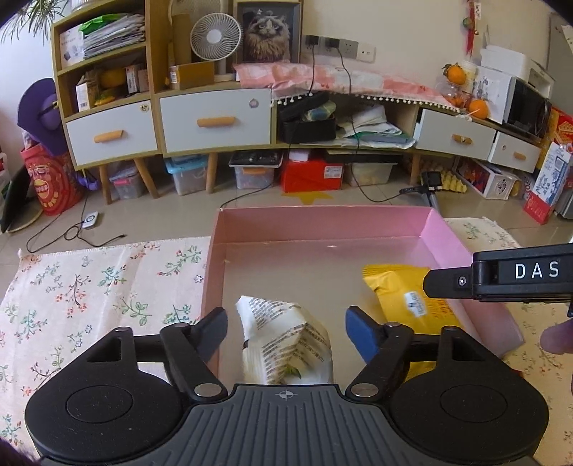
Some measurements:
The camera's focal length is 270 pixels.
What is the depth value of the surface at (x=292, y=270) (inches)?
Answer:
10.3 inches.
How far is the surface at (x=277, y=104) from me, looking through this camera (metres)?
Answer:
Depth: 0.772 metres.
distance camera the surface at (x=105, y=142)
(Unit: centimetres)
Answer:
I'd say 73.0 centimetres.
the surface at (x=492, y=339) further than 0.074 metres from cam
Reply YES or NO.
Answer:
YES
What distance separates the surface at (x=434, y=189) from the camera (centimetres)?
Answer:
Close to 89.7 centimetres.
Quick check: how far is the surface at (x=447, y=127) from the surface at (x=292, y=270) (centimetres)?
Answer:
About 100.0 centimetres apart.
